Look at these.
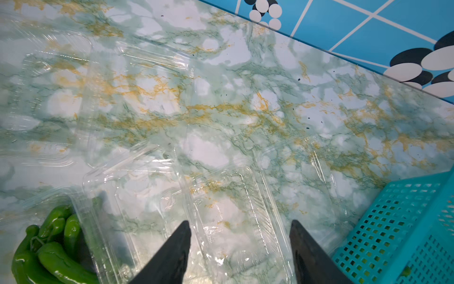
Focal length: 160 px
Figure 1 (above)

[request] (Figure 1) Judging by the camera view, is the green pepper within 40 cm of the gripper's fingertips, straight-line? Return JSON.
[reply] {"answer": true}
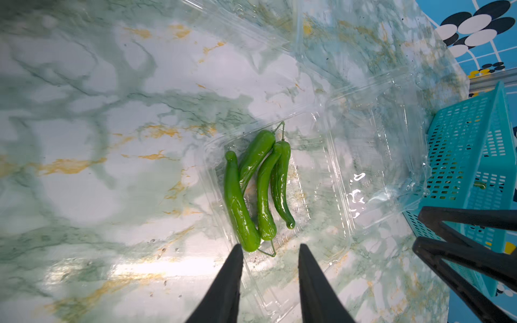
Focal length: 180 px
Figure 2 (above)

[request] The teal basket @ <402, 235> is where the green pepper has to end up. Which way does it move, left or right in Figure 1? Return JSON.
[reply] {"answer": "right"}
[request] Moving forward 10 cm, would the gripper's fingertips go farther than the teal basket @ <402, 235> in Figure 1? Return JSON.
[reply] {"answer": true}
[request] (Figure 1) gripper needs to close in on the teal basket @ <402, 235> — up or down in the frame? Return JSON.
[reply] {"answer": "down"}
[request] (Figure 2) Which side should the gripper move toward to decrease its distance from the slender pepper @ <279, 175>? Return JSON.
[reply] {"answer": "right"}
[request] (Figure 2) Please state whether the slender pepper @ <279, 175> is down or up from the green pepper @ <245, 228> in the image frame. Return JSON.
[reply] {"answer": "up"}
